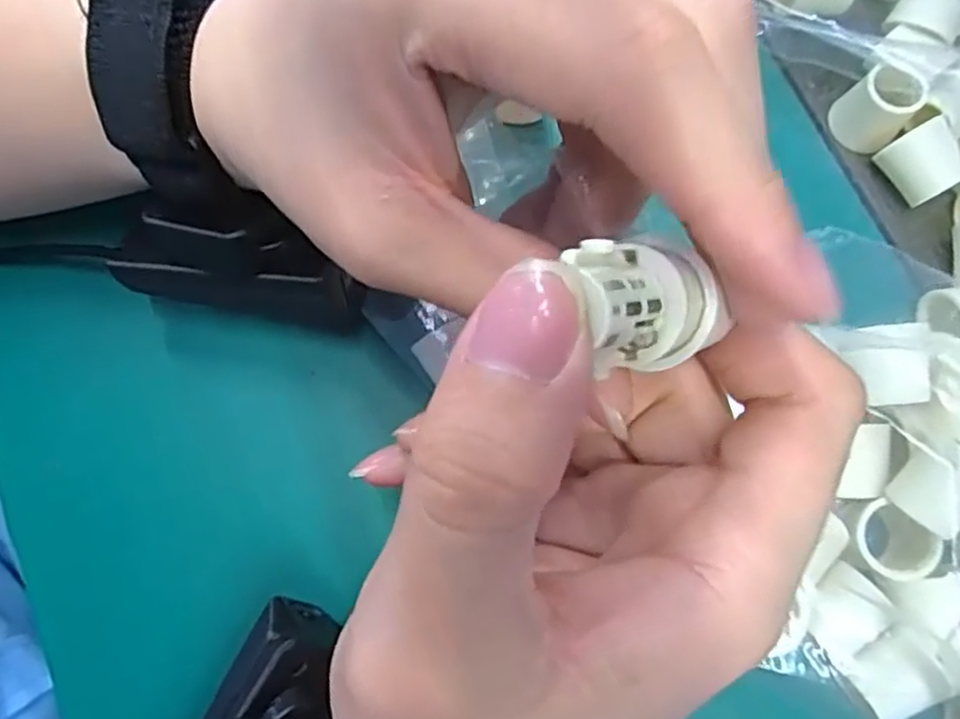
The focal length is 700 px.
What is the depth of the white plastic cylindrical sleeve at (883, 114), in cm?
24.3
